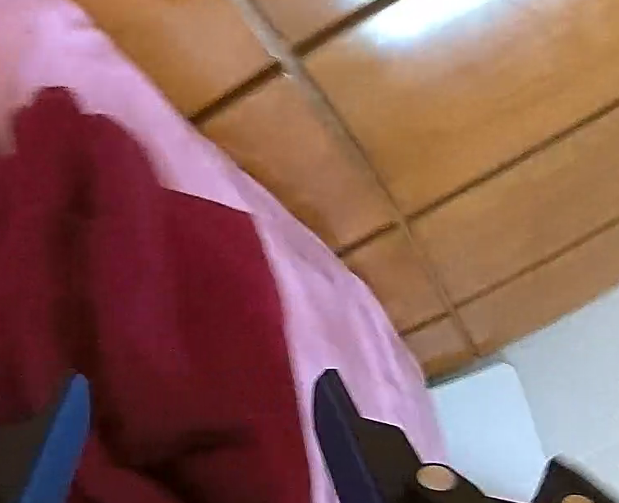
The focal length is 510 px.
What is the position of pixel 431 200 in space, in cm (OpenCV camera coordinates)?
(20.0, -8.2, 80.2)

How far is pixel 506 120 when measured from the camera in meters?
0.70

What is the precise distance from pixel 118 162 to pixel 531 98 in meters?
0.64

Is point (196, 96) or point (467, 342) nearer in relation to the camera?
point (196, 96)

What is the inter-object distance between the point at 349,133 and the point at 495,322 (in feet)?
2.35

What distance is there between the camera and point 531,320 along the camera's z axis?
120.8cm

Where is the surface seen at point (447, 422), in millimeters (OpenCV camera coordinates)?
(393, 461, 1303)

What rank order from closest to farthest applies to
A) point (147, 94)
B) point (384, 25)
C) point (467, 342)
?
point (147, 94), point (384, 25), point (467, 342)

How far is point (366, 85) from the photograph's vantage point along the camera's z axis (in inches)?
24.33

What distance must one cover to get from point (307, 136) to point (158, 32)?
242 millimetres

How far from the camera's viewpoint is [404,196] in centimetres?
78.4

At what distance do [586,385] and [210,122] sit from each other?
4.031 ft

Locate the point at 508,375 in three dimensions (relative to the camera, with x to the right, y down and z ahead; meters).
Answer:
(0.552, 0.326, 1.271)

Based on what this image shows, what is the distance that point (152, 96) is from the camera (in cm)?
46.5

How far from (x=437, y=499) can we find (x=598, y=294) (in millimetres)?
1361

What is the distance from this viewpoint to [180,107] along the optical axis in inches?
23.18

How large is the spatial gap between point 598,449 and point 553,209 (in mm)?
832

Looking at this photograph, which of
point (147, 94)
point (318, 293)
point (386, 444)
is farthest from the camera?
point (318, 293)

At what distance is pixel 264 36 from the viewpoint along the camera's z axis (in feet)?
1.77

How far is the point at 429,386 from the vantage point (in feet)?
4.34

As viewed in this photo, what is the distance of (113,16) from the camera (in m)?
0.48

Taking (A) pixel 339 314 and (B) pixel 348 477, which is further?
(A) pixel 339 314

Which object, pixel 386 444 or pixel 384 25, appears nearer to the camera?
pixel 386 444
